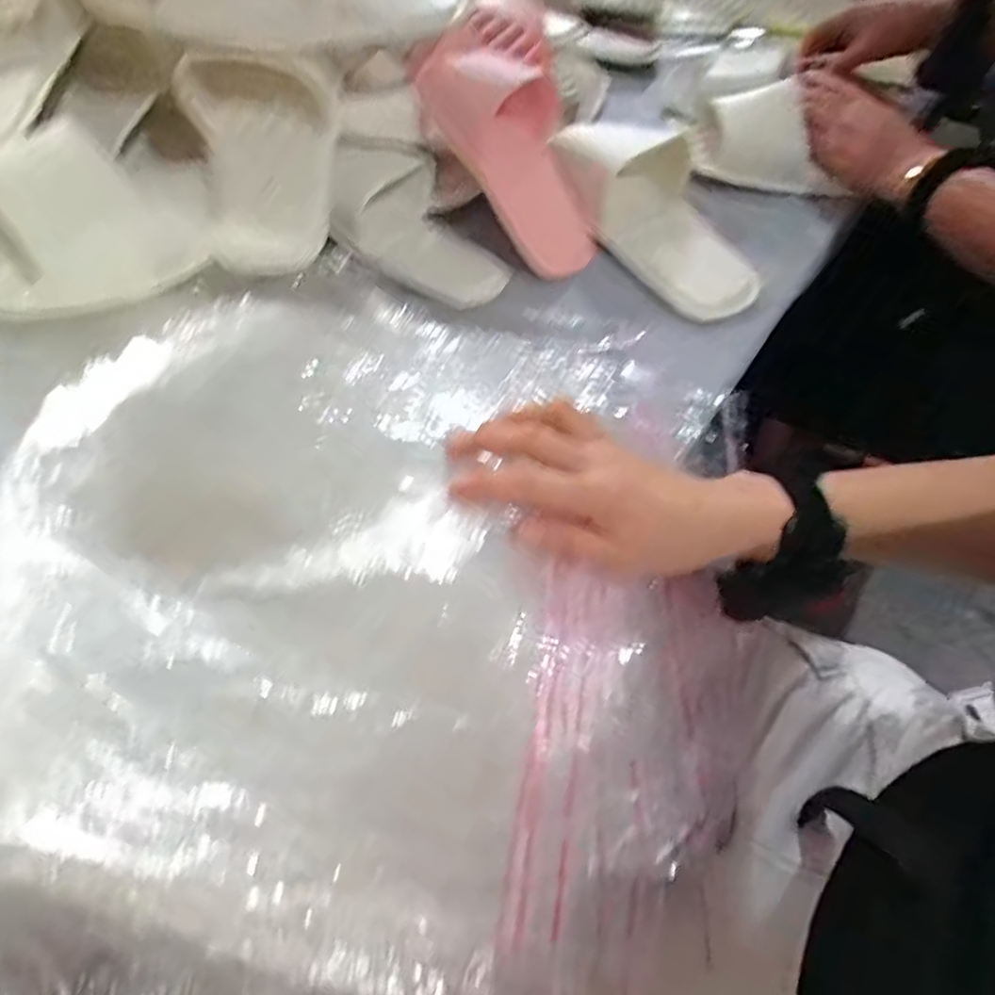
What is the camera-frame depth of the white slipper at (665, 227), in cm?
58.3
